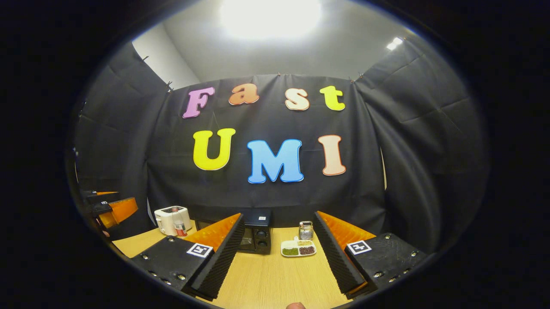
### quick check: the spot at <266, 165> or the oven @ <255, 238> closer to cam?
That would be the oven @ <255, 238>.

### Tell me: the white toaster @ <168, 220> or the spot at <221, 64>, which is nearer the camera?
That would be the white toaster @ <168, 220>.

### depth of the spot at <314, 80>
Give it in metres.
I'd say 0.995m.

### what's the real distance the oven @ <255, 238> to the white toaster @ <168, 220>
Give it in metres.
Best guess: 0.445m.

